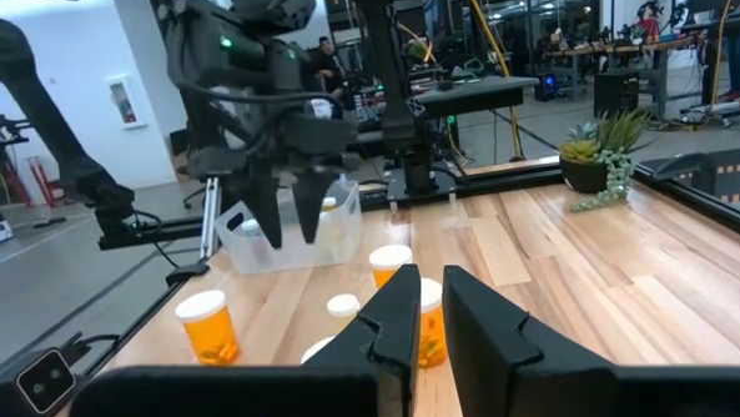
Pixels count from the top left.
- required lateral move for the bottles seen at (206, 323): left
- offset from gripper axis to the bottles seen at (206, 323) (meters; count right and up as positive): -0.191, -0.178
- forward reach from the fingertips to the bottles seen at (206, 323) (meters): 0.222
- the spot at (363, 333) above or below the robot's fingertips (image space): below
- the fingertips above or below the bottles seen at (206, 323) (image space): above
